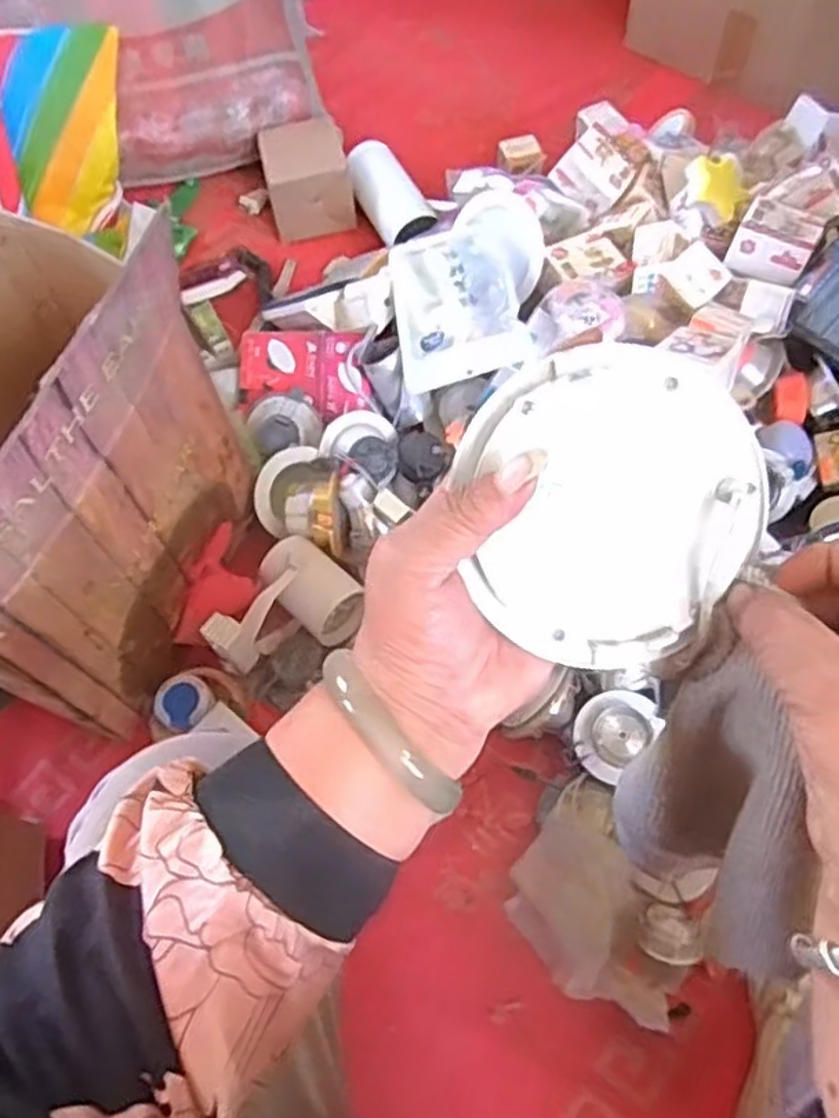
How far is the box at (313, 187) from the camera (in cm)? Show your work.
Opposite edges: (295, 122), (320, 238)
Physical size ≈ 16.3 cm
Size in pixels = sqrt((320 - 295)^2 + (238 - 122)^2) = 119 px
Focal length ≈ 810 px
Distance from the camera = focal length * physical size / size in pixels = 810 * 16.3 / 119 = 110.9 cm
